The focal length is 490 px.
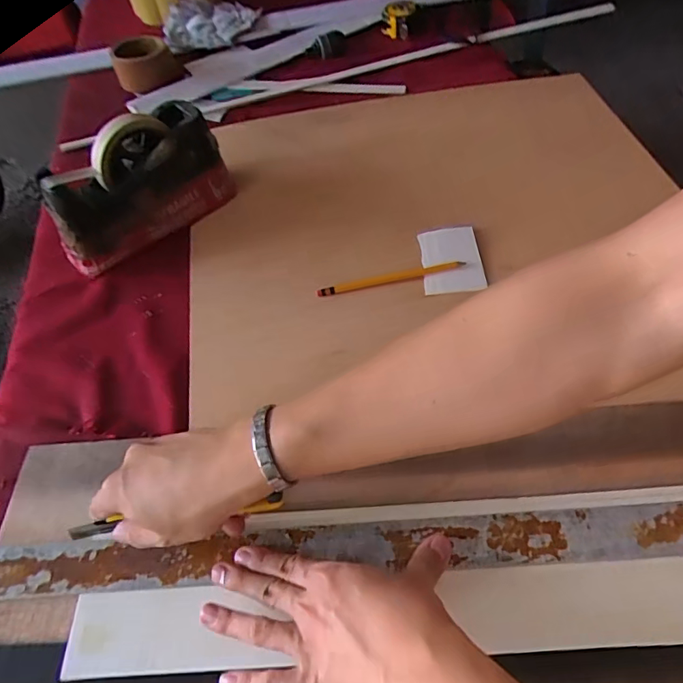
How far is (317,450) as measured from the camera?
0.928ft

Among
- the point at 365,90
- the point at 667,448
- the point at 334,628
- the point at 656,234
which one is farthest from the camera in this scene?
the point at 365,90

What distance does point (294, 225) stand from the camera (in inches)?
22.15

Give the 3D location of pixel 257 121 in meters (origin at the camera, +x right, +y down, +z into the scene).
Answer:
(-0.120, -0.315, 0.709)

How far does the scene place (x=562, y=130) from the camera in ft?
2.656

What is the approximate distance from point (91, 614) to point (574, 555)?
352mm

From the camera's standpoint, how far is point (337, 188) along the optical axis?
63.0 centimetres

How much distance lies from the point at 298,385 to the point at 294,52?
2.005 ft

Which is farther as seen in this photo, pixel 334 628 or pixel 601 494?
pixel 601 494

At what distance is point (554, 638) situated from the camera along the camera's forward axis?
331 mm

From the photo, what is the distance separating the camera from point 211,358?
49.9 cm

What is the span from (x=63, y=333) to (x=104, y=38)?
0.923 meters

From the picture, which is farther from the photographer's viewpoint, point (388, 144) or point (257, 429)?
point (388, 144)

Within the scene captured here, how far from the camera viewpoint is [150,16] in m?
0.956

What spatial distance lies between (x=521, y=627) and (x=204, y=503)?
0.229 meters

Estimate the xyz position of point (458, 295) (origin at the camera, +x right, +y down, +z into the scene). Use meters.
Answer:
(0.120, -0.047, 0.508)

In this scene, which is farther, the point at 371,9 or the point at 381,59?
the point at 371,9

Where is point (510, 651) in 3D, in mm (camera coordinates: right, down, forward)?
(112, 206, 328)

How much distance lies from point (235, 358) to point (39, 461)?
0.633ft

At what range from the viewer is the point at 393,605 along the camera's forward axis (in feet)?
0.872

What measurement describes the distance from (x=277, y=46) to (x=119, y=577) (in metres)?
0.792

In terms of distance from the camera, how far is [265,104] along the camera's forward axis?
0.749 metres

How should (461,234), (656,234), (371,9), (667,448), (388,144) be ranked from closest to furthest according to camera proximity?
(656,234) → (667,448) → (461,234) → (388,144) → (371,9)
